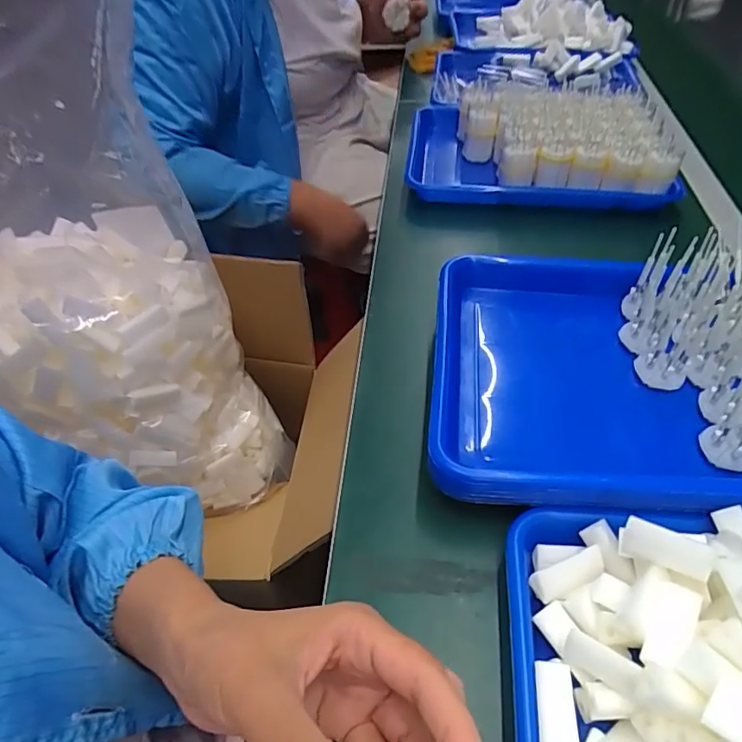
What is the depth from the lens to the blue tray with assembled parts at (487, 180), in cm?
68.0
